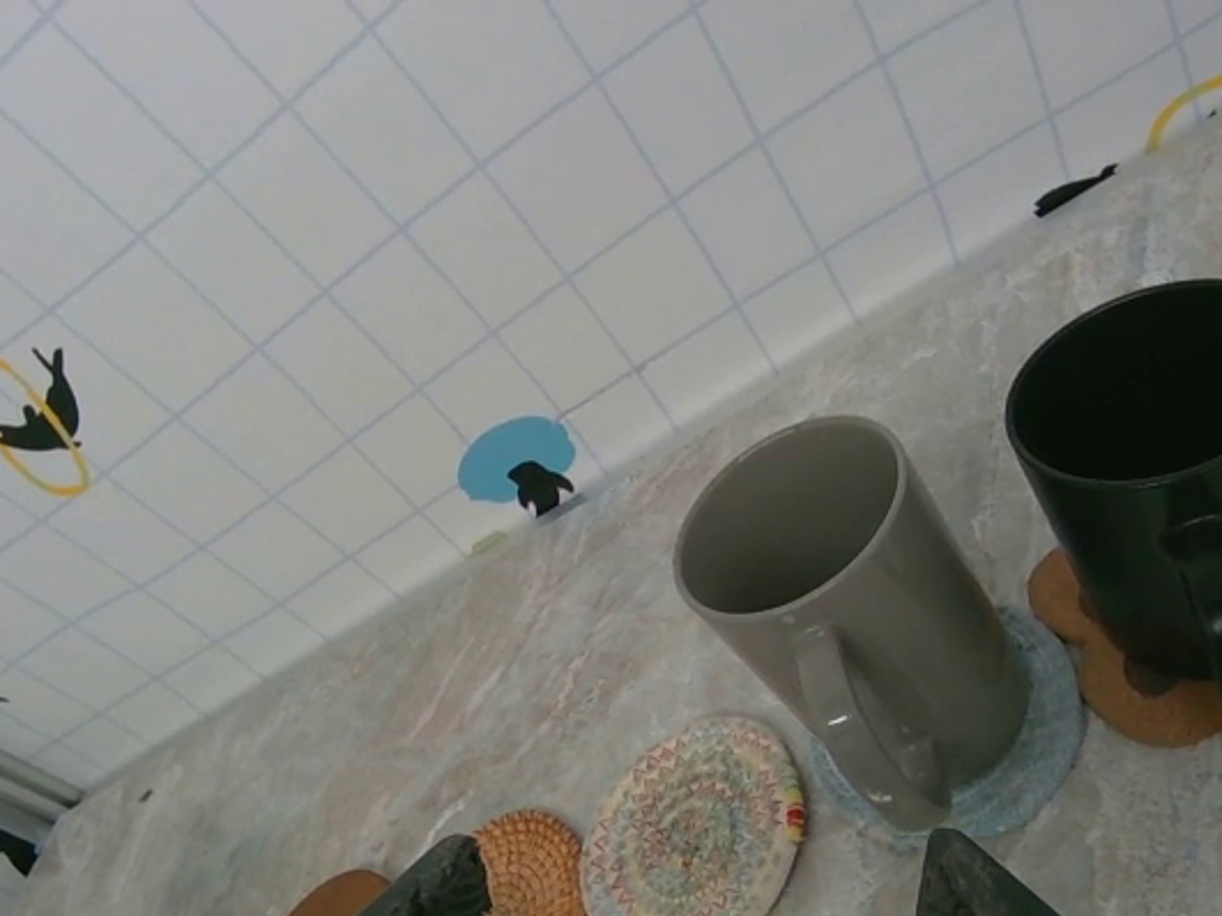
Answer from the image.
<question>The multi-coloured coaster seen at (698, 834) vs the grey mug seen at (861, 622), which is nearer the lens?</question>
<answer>the grey mug</answer>
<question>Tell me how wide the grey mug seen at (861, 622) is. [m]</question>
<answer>0.070 metres</answer>
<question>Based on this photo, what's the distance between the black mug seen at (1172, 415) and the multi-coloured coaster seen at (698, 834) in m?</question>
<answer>0.230 metres</answer>
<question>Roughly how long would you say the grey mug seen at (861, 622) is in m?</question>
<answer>0.134 metres</answer>
